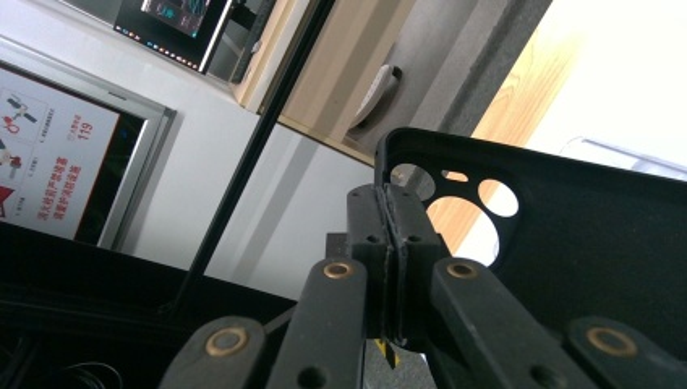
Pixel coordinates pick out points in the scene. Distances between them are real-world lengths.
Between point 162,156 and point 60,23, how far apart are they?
0.44 m

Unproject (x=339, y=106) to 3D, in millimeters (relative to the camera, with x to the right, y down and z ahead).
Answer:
(-22, -341, 1360)

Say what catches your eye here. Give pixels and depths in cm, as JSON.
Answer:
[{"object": "phone case", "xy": [584, 235], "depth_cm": 13.3}]

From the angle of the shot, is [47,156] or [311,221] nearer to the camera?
[47,156]

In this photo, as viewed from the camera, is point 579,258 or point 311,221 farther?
point 311,221

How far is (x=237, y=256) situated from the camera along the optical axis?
55.75 inches

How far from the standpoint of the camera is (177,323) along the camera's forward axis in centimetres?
108.4

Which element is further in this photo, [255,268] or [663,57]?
[255,268]

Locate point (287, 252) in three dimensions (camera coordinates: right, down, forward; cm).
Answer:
(-24.2, 24.3, 148.4)

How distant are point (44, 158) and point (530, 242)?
1.35 metres

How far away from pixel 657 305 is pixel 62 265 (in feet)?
4.01

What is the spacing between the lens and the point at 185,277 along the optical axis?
3.567 ft

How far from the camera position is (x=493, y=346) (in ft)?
0.17

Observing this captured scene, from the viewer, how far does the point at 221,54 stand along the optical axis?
180.1cm

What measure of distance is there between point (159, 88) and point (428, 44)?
124.8 centimetres

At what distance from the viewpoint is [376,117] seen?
192.0 cm

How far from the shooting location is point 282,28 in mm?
1152

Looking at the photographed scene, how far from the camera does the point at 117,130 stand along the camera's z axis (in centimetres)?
109.2
